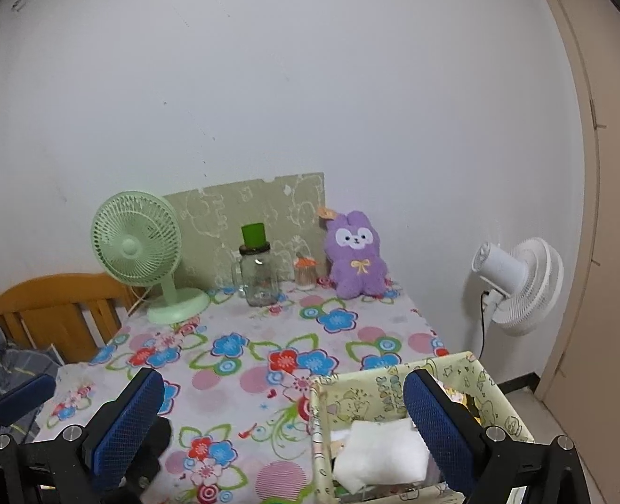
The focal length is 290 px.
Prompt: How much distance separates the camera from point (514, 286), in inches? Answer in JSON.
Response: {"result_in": 25.1}

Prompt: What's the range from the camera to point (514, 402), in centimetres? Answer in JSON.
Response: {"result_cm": 99.6}

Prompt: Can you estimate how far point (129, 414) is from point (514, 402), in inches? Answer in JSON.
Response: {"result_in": 60.8}

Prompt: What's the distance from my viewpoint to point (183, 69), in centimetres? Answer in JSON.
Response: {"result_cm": 60.6}

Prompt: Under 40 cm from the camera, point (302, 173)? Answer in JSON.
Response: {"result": false}

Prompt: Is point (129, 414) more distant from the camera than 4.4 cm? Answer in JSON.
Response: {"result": true}

